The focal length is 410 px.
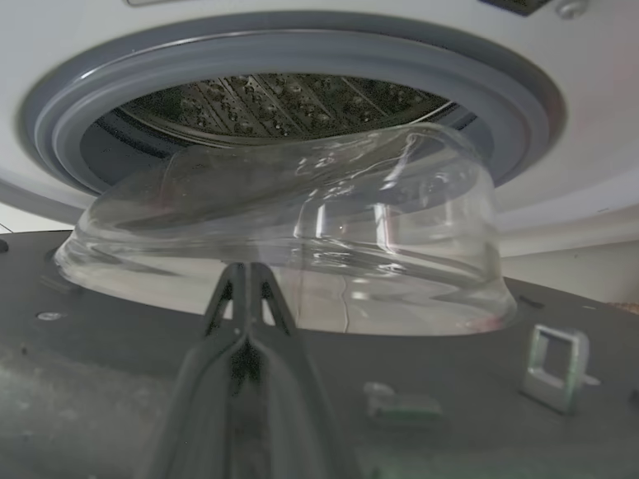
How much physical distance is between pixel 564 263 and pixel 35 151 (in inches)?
22.17

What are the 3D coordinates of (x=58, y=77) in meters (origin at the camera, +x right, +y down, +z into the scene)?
(-0.110, -0.070, 0.157)

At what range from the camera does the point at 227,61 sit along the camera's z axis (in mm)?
160

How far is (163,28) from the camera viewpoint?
0.139 m

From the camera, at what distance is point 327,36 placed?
15.5cm

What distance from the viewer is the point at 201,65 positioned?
16.0cm

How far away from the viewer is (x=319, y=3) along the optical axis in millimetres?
138

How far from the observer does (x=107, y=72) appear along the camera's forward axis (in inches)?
6.22

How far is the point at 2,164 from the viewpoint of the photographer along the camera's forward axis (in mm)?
231

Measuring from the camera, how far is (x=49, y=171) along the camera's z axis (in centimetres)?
24.7

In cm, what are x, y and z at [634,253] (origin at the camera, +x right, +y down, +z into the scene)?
(32.4, 1.5, 48.3)

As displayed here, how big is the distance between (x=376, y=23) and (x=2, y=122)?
0.613ft
